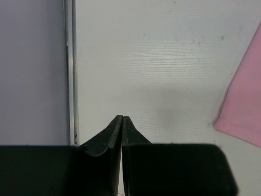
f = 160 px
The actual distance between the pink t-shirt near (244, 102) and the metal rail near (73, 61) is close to 33.8 centimeters.
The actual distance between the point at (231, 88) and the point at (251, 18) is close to 11.4 centimeters.
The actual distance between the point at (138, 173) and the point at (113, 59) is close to 30.4 centimeters.
